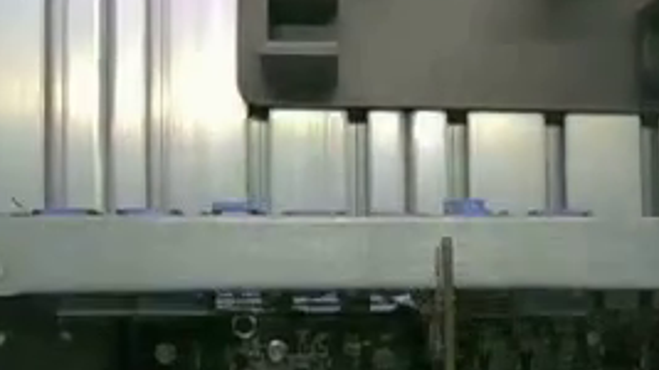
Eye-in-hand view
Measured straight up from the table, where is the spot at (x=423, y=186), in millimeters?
0
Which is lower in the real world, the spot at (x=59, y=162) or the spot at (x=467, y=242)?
spot at (x=59, y=162)
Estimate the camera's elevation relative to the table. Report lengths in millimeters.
387
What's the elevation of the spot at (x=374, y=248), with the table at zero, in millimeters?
169
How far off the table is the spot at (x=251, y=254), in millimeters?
169
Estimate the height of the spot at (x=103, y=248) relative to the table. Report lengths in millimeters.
168
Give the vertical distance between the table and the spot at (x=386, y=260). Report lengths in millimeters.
169
